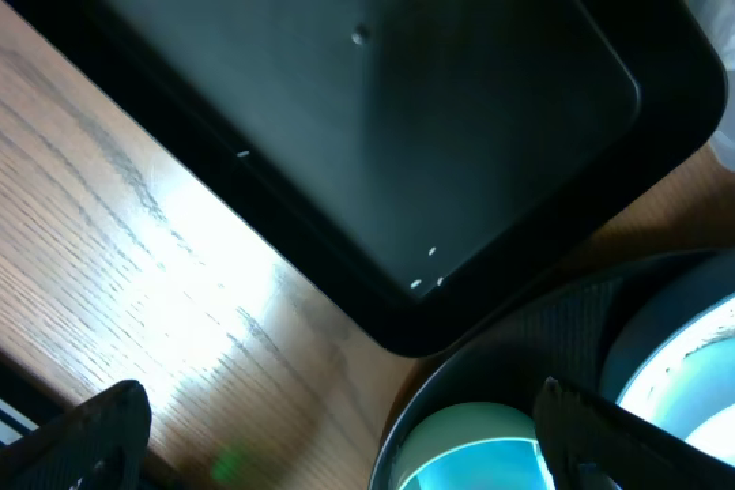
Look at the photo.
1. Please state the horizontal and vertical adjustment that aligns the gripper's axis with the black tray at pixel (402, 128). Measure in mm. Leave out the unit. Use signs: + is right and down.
30, -27
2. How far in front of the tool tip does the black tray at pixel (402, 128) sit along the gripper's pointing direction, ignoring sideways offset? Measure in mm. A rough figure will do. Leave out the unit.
160
